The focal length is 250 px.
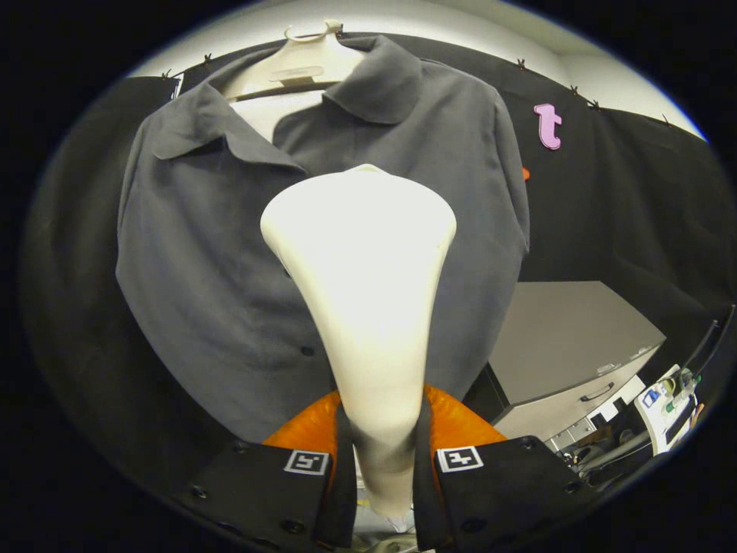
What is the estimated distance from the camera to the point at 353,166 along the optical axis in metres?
0.19

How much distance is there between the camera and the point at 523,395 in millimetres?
244

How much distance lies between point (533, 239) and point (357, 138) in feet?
4.00

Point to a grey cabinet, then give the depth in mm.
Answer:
(570,346), 317 mm

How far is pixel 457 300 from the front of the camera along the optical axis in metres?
0.25

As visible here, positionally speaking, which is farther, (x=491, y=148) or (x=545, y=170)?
(x=545, y=170)

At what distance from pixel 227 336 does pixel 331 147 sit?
0.23 meters

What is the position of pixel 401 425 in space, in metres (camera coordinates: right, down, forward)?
(0.015, 0.083, 0.098)

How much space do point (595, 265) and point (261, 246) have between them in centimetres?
162.3

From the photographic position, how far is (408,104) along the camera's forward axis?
16.3 cm

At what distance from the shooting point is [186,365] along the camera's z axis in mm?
234

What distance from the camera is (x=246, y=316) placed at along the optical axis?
0.23 m

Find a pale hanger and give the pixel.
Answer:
(305, 57)

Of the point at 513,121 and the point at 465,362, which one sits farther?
the point at 513,121

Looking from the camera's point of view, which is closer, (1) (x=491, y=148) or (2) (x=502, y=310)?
(1) (x=491, y=148)

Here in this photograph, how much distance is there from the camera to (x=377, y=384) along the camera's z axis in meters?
0.10

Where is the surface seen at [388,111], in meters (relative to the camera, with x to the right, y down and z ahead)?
(0.014, -0.160, 0.162)

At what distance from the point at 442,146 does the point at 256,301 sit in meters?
0.24

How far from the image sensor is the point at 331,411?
4.30 inches

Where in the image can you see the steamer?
(367, 307)

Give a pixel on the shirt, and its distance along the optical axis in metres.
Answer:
[216, 253], 0.197 metres
